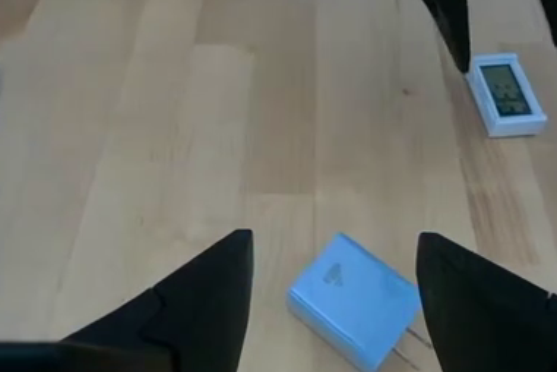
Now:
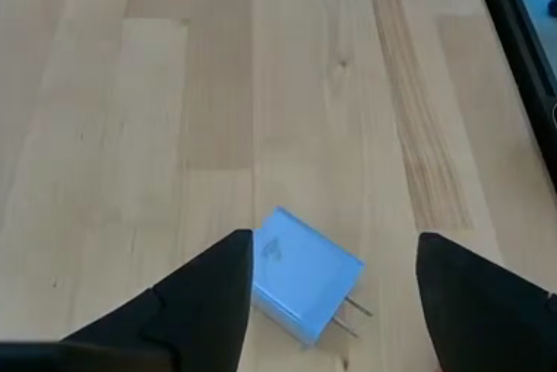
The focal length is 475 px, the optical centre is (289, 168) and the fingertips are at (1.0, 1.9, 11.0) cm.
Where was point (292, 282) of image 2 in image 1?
[353, 309]
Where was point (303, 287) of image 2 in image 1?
[363, 315]
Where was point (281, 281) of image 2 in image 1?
[341, 307]
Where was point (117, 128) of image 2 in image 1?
[184, 150]
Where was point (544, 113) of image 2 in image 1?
out of view
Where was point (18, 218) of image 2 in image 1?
[91, 232]
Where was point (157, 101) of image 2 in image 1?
[222, 126]
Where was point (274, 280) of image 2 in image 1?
[334, 305]
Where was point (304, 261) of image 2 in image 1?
[365, 288]
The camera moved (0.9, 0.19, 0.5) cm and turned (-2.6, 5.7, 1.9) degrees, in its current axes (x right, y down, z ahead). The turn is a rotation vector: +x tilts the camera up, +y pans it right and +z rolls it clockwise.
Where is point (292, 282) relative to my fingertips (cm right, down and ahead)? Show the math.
Match in image 1: (353, 309)
Lens distortion: small, but there's too little parallax to triangulate reliably
Estimated depth: about 22.8 cm
Right of the camera = (x - centre x) * depth / focal length = (292 - 289) * 22.8 / 475 = 0.1 cm
Down from the camera = (y - centre y) * depth / focal length = (282 - 168) * 22.8 / 475 = 5.5 cm
Offset = (right, down, depth) - fingertips = (0.1, 5.5, 22.8) - (1.0, 1.9, 11.0) = (-0.9, 3.6, 11.8) cm
If I closed now, would that point be between the fingertips? no
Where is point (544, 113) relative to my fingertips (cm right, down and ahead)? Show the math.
Match in image 1: out of view, so can't triangulate
Estimated depth: about 31.6 cm
Right of the camera: about 17.2 cm
Down from the camera: about -3.7 cm
Offset = (right, down, depth) - fingertips = (17.2, -3.7, 31.6) - (1.0, 1.9, 11.0) = (16.2, -5.6, 20.6) cm
If I closed now, would that point be between the fingertips? no
